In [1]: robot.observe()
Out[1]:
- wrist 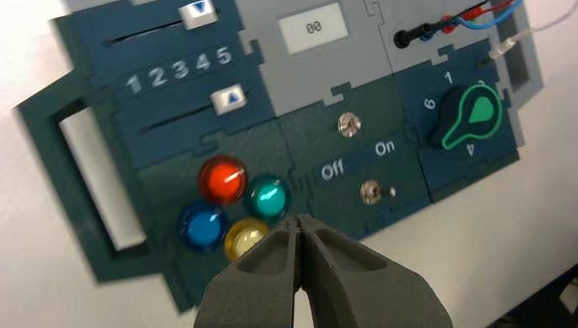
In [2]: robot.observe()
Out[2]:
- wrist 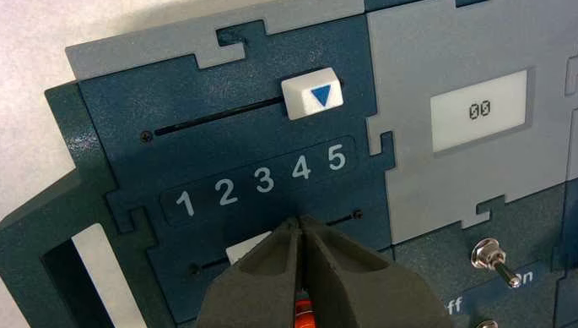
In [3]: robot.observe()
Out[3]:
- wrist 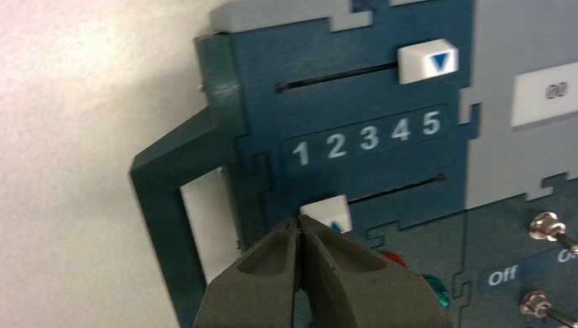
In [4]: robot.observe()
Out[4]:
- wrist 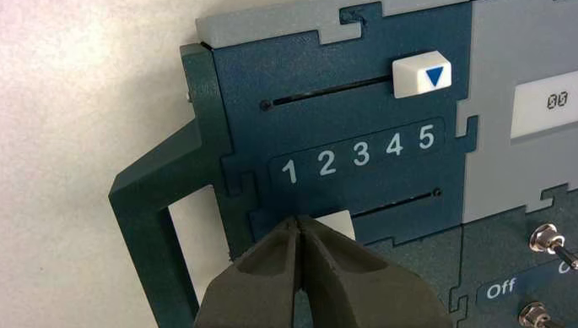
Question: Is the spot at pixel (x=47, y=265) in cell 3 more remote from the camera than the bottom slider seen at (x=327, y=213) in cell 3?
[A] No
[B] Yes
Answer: B

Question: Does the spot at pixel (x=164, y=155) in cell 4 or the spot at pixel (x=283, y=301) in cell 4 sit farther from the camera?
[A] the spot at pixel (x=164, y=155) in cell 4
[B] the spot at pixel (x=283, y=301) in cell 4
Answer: A

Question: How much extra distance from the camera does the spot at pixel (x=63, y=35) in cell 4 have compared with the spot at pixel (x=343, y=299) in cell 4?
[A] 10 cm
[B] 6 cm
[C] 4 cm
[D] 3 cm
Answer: A

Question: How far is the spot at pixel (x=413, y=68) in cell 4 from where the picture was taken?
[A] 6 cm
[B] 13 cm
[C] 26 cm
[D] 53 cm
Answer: B

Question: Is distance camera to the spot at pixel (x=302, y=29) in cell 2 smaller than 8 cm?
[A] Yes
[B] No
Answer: B

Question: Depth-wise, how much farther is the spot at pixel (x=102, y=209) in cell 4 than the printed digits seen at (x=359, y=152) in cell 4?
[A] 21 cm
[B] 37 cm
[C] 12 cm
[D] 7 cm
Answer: D

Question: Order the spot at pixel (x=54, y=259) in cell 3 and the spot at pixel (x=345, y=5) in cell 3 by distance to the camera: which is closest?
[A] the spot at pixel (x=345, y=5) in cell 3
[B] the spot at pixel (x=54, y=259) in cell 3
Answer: A

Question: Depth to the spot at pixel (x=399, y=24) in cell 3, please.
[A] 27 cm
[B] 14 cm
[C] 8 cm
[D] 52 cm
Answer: B

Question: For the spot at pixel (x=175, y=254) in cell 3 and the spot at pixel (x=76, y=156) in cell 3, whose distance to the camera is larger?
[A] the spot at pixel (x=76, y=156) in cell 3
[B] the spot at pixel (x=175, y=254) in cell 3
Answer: A

